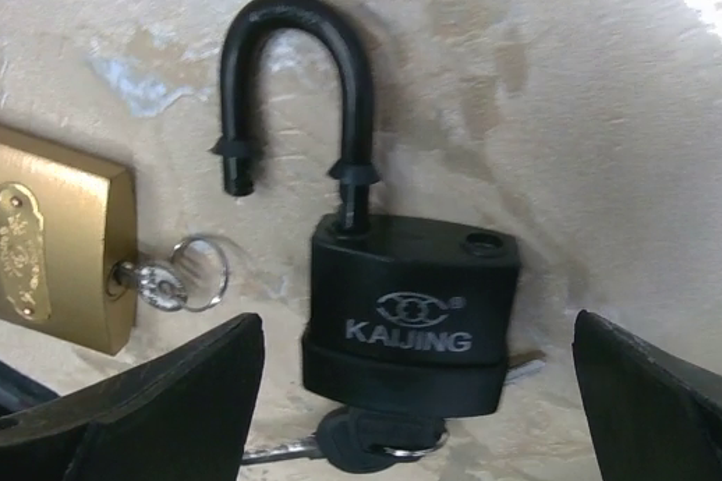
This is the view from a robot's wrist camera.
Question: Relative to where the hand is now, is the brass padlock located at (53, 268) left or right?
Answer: left

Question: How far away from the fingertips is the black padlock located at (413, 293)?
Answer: 1.9 cm

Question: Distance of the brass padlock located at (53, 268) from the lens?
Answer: 15.9 cm

